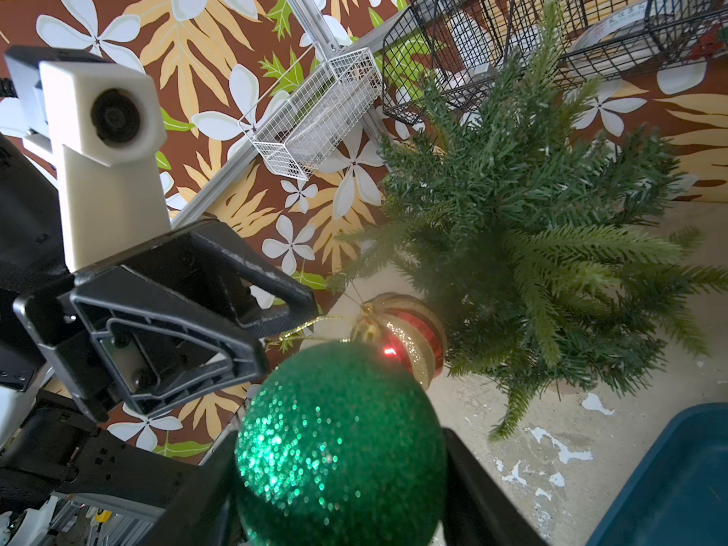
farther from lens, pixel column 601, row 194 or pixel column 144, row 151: Pixel column 601, row 194
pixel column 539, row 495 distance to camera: 0.384m
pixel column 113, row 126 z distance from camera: 0.118m
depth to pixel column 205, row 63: 0.594m
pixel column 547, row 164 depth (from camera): 0.239m
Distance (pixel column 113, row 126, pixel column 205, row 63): 0.622m
